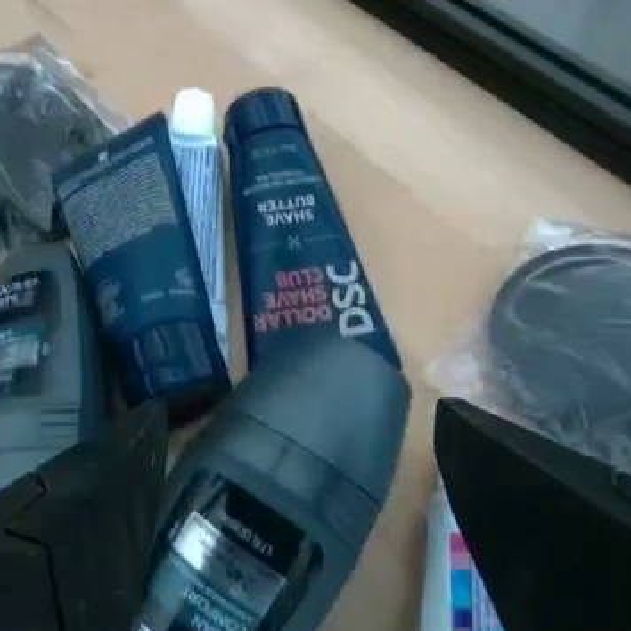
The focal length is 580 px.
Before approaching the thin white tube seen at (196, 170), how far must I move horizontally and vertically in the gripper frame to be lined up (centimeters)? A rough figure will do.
Go 3 centimeters to the left and 4 centimeters up.

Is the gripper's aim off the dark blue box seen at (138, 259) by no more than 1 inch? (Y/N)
N

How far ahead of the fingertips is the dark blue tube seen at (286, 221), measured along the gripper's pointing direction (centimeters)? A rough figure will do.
Looks like 9 centimeters.

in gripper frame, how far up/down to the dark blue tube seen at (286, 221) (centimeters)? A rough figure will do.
The TCP, moving up or down in the gripper's frame to center on the dark blue tube seen at (286, 221), needs to go 2 centimeters up.

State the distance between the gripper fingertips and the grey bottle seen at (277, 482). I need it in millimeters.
About 18 millimeters.

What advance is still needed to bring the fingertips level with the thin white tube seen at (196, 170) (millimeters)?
104 millimeters from the fingertips.

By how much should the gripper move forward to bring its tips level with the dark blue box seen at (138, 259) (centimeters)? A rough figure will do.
That'd be 6 centimeters.

